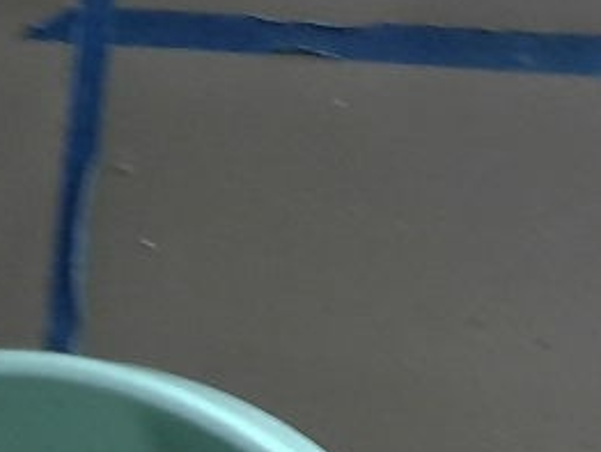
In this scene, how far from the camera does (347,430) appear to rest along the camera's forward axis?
261 mm

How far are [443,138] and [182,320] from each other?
0.081 metres

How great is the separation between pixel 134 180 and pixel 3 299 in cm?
4.8

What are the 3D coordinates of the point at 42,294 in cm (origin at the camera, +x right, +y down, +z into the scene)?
(-6.7, 1.8, 28.7)

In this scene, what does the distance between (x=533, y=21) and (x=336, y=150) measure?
58mm

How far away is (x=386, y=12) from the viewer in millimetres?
264

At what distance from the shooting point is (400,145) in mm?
261

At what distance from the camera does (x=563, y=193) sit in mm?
249

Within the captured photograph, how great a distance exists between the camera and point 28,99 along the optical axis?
291 millimetres

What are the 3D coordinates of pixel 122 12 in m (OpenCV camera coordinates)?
(-0.046, -0.056, 0.285)

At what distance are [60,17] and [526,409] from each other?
0.159 m

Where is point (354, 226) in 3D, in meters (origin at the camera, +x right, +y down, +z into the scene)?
(0.013, 0.000, 0.263)

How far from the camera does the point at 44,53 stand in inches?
11.44

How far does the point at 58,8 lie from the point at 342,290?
10.8cm

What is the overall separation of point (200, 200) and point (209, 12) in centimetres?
4.9

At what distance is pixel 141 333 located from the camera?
278 millimetres

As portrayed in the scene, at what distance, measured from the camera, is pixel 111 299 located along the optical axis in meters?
0.281

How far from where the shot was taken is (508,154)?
254mm
